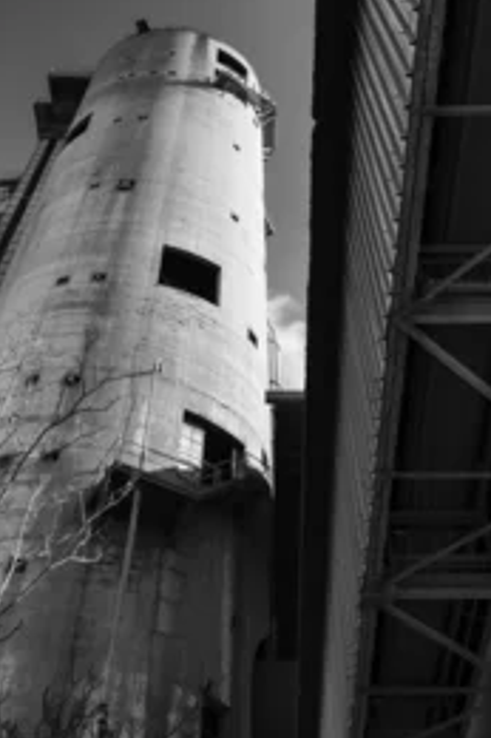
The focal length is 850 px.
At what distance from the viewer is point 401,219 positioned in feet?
20.4

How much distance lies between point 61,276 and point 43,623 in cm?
921

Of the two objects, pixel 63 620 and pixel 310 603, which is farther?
pixel 63 620

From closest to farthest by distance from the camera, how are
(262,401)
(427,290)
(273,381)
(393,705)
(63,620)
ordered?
(427,290), (393,705), (63,620), (262,401), (273,381)

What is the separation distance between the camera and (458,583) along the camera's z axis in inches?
343

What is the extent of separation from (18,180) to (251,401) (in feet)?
97.8

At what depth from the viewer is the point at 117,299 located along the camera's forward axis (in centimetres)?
2032

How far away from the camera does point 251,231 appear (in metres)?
25.8

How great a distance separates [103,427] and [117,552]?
255 centimetres

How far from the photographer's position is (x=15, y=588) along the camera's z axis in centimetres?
1535

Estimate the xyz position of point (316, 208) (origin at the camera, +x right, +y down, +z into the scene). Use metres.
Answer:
(0.79, -1.79, 9.23)

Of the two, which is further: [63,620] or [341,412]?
[63,620]

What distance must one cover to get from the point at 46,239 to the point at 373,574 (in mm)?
17108

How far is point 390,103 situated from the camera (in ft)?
22.1

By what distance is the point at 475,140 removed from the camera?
668 cm

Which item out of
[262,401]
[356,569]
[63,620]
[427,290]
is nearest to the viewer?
[427,290]

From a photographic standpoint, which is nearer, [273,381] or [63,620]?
[63,620]

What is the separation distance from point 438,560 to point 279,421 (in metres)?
21.2

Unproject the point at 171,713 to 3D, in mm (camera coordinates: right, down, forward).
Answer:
(-1190, 5328, 14942)

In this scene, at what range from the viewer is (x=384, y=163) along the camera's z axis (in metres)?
7.14

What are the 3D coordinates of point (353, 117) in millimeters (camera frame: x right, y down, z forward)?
(1168, -2704, 8799)

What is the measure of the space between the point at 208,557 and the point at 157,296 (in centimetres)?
644

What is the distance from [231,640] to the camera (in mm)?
17039
